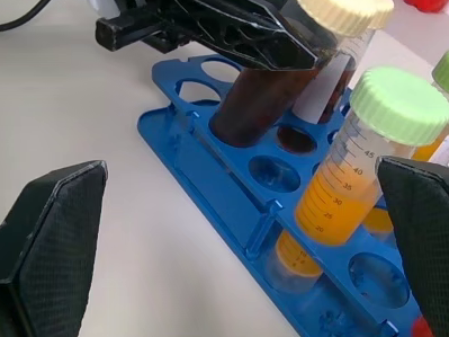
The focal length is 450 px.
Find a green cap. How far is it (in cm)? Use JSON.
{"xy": [394, 102], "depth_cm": 14.5}
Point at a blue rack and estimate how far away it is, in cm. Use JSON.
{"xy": [247, 189], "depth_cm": 21.4}
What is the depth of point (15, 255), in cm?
6.4
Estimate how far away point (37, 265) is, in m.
0.067
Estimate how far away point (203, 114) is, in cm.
23.5
